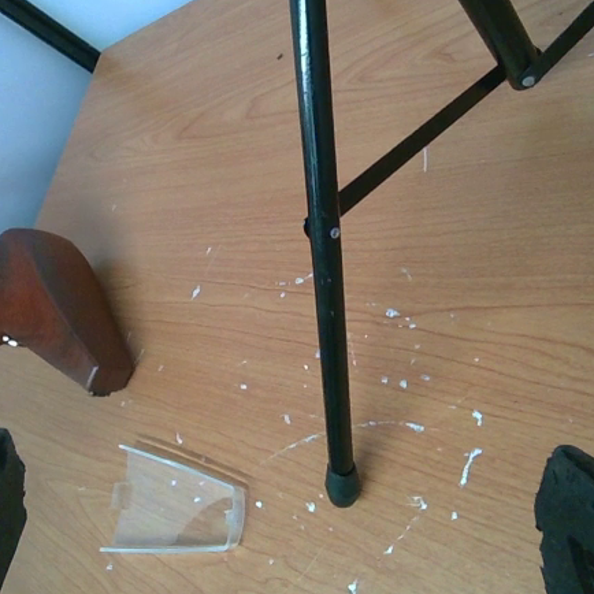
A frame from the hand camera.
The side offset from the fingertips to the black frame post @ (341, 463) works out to three centimetres right.
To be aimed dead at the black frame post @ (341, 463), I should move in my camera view down.
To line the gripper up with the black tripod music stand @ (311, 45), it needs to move one centimetre right.
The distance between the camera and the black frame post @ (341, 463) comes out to twenty-eight centimetres.
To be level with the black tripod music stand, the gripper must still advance fourteen centimetres.
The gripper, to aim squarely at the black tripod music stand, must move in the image up.
